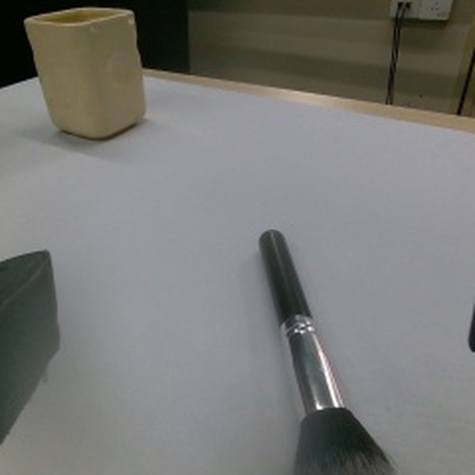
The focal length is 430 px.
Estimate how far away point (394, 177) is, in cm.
33.9
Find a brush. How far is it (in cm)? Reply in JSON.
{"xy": [339, 450], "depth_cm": 14.1}
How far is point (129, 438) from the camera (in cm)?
17.4
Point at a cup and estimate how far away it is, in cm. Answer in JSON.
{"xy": [82, 38], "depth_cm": 37.1}
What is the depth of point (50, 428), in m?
0.179
